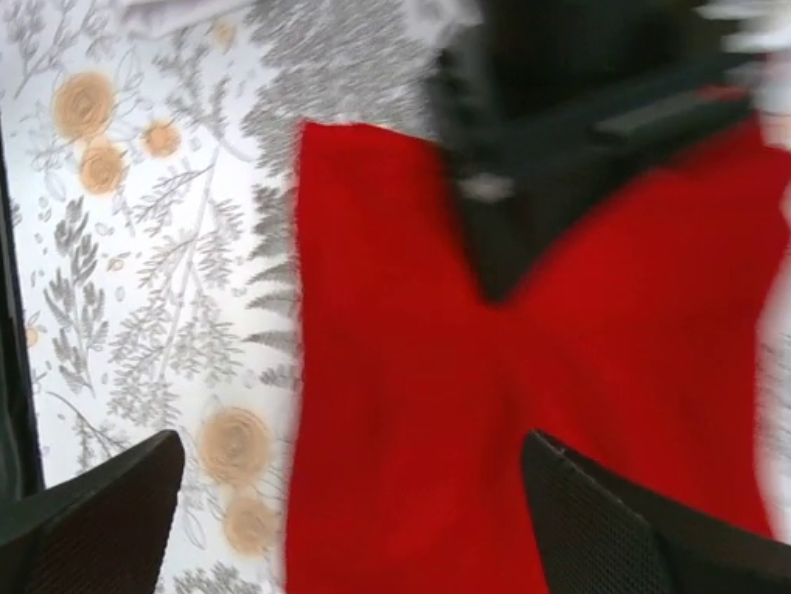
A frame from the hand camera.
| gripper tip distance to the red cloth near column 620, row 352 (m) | 0.156 |
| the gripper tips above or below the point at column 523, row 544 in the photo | above |
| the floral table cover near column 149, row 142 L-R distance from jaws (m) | 0.115 to the left |
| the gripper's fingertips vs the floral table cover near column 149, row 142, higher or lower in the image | lower |
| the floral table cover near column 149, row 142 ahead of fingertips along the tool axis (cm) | 23.1 |
